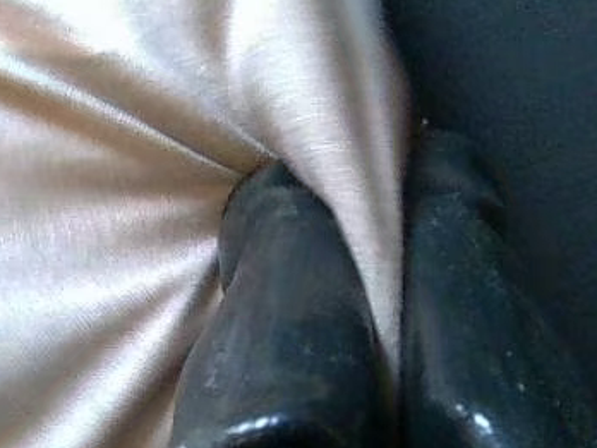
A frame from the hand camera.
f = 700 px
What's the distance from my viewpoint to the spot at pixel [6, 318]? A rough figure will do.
Somewhere near 8 cm.
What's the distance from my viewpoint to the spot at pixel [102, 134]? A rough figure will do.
Somewhere near 9 cm.
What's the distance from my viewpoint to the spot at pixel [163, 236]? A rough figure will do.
Somewhere near 9 cm.
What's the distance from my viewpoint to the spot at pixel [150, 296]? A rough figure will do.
Somewhere near 9 cm.
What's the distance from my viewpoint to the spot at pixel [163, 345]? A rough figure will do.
Somewhere near 8 cm.
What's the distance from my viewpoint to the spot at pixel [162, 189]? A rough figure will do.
Somewhere near 9 cm.
